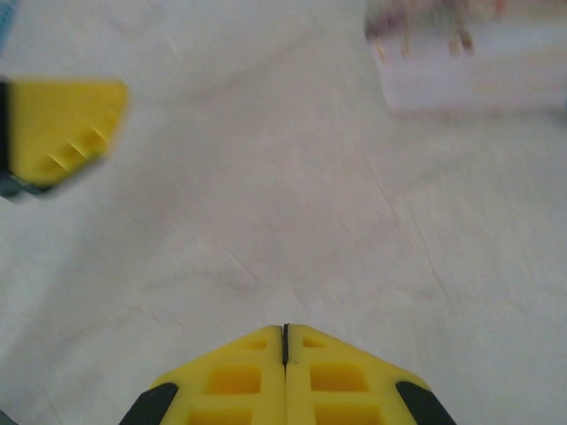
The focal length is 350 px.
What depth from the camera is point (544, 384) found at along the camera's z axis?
19.5cm

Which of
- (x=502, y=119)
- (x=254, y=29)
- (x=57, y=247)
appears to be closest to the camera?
(x=502, y=119)

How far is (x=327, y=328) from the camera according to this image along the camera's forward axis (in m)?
0.25

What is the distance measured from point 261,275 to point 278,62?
0.19m

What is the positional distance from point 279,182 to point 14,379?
1.140ft

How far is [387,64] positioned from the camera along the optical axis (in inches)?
7.95

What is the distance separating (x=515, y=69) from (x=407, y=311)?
0.16 m

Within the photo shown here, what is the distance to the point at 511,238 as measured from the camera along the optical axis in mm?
216

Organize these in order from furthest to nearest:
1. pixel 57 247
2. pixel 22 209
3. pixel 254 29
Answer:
pixel 22 209, pixel 57 247, pixel 254 29

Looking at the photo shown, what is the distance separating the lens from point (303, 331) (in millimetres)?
86

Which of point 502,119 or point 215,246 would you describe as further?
point 215,246

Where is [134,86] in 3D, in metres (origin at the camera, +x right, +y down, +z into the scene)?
(-0.163, -0.143, 0.388)

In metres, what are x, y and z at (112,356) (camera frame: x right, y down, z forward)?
(-0.153, 0.131, 0.317)

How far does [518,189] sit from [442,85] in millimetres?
82

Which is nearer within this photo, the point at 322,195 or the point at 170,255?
the point at 322,195

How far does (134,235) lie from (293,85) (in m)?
0.21

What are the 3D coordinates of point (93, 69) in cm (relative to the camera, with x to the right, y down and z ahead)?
(-22.9, -17.8, 42.5)

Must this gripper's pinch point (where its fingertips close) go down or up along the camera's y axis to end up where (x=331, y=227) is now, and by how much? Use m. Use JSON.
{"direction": "up", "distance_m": 0.025}

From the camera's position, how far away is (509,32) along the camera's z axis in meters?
0.17

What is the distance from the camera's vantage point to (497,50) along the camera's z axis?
0.578 feet

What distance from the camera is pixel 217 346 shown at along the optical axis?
279 mm

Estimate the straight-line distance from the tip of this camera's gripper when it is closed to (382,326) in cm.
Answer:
16.3

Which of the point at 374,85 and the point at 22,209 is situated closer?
the point at 374,85

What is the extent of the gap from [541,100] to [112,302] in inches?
14.93

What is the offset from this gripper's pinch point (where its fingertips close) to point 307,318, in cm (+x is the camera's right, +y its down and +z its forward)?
(1.9, 4.2, 16.3)

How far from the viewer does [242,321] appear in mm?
275

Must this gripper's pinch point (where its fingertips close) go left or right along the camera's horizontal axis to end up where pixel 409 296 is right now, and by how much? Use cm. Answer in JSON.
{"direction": "right", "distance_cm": 8.6}
